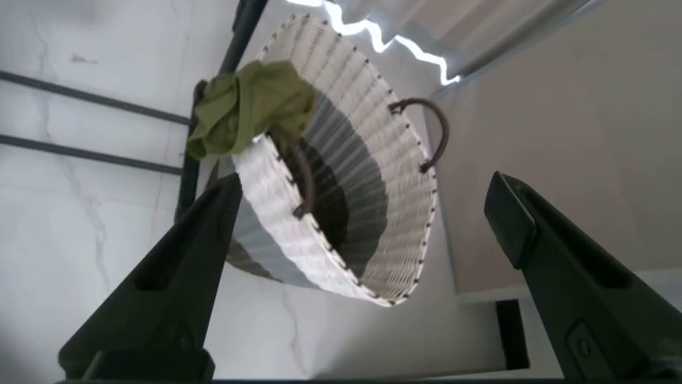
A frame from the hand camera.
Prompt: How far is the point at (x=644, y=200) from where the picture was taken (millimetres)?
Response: about 861 millimetres

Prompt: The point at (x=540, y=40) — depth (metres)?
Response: about 1.15 metres

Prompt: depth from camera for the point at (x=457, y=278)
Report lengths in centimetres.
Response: about 128 centimetres

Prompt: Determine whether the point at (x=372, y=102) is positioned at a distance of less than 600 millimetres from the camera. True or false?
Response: false

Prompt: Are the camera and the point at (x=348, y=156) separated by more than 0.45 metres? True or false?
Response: true

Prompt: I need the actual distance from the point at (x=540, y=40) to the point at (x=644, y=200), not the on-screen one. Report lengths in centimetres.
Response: about 61 centimetres

